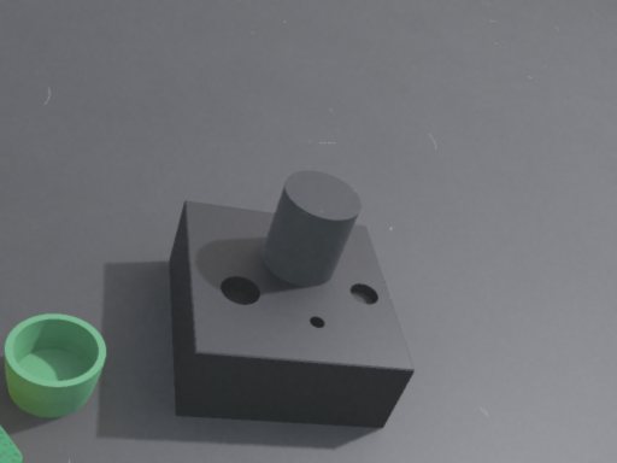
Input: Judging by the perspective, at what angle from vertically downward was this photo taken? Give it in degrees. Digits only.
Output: 54
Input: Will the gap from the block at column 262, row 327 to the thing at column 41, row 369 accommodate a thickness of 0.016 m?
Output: Yes
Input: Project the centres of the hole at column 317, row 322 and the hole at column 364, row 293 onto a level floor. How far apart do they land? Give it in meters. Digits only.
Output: 0.029
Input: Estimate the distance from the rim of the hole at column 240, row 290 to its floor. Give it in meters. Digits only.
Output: 0.007
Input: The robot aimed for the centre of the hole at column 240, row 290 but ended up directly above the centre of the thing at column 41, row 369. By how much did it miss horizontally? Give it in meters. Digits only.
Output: 0.065
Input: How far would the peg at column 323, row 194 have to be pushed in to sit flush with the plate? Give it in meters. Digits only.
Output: 0.033
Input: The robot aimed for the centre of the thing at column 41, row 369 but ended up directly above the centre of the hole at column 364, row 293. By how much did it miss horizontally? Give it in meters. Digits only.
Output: 0.115
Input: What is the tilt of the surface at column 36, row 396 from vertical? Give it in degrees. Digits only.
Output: 6
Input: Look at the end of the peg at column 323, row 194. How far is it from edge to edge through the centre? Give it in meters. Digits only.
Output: 0.030
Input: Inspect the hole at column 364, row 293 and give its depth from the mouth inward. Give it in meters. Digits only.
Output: 0.005
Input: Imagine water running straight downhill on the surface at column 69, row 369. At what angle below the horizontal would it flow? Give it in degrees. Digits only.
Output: 0
